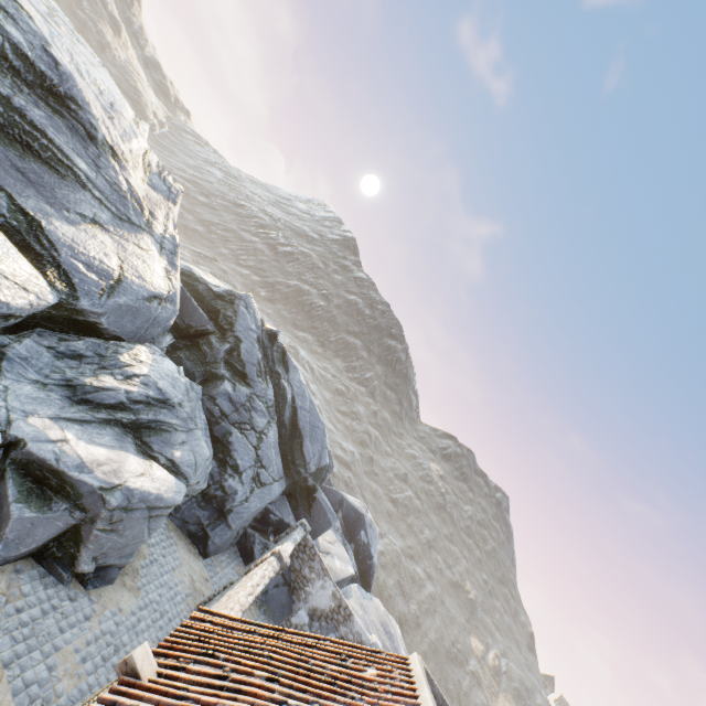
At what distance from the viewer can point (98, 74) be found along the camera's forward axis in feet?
42.5

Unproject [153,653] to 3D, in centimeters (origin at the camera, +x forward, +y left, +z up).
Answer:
(532, 300, -453)

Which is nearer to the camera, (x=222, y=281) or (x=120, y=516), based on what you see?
(x=120, y=516)

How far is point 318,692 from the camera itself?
5.18 meters

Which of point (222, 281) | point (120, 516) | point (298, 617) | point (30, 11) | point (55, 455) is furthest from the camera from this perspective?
point (222, 281)

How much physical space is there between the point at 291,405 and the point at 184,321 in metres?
7.49

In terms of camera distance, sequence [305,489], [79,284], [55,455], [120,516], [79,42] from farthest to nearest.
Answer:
[305,489], [79,42], [79,284], [120,516], [55,455]

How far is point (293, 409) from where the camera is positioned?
21.0m

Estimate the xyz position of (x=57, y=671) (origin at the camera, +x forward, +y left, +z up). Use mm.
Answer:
(6957, 5816, -6272)

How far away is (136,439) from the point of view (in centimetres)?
1035

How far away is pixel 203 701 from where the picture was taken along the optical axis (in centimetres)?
457

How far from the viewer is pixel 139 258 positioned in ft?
39.8

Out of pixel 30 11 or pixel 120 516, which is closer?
pixel 120 516

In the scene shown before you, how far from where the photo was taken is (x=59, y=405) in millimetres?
8781

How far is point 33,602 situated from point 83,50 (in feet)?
56.8

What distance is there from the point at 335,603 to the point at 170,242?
59.9 feet

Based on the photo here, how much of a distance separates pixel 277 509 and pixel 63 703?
479 inches

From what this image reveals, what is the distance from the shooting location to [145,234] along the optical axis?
12.9 meters

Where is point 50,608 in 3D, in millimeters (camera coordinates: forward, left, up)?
(7535, 6464, -5451)

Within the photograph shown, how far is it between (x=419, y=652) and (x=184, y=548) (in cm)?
4144

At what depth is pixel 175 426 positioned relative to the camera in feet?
38.7

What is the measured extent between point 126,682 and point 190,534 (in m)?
10.3

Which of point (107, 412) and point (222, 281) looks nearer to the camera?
point (107, 412)
